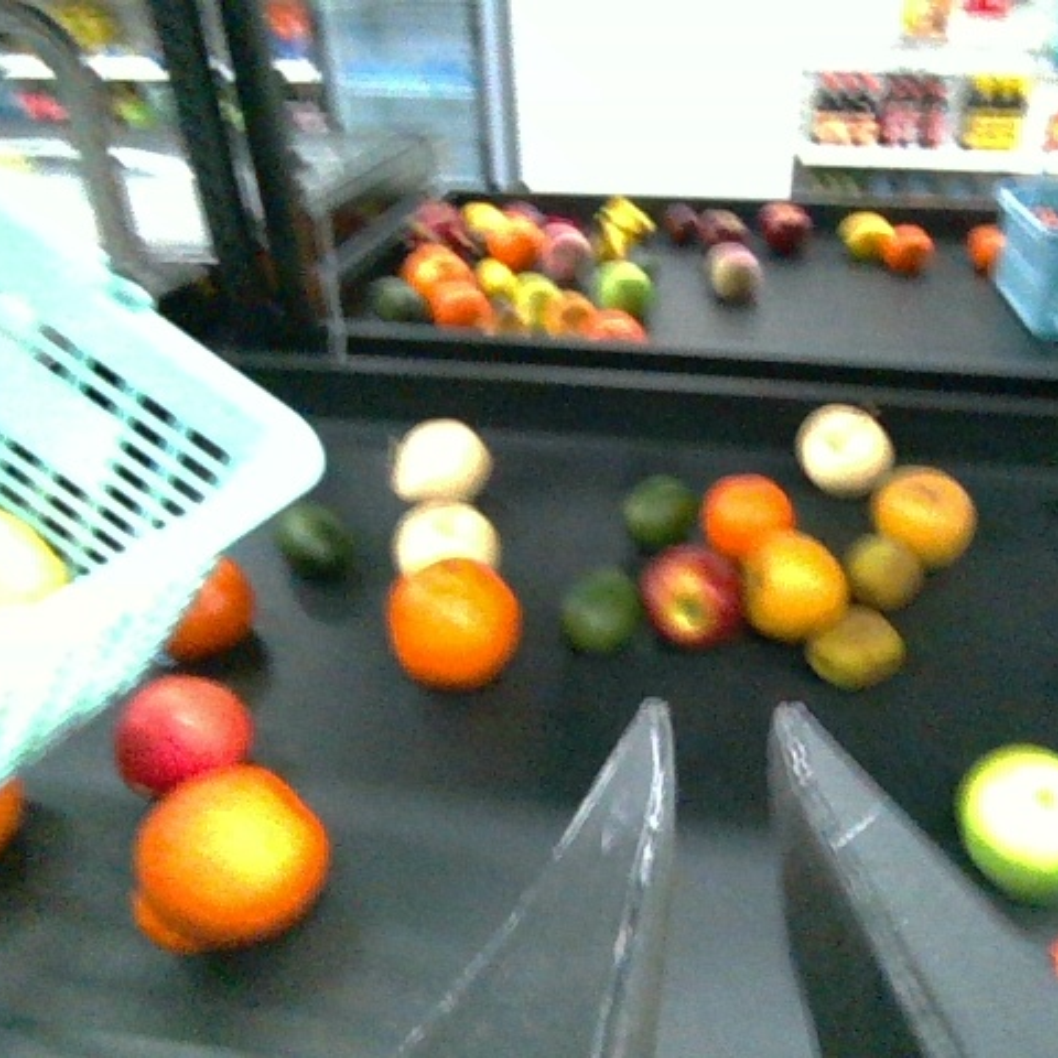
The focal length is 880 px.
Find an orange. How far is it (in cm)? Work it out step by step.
Pixel: (455, 616)
Endpoints: (389, 623), (521, 623)
Size in pixels = 521 − 389 = 132 px
Physical size ≈ 9.8 cm
Distance = focal length × physical size / size in pixels = 880 × 9.8 / 132 = 65.3 cm
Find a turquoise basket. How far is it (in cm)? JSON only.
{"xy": [93, 419], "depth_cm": 44.5}
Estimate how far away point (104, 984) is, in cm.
48.9
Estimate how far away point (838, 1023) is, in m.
0.077
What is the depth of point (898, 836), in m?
0.076
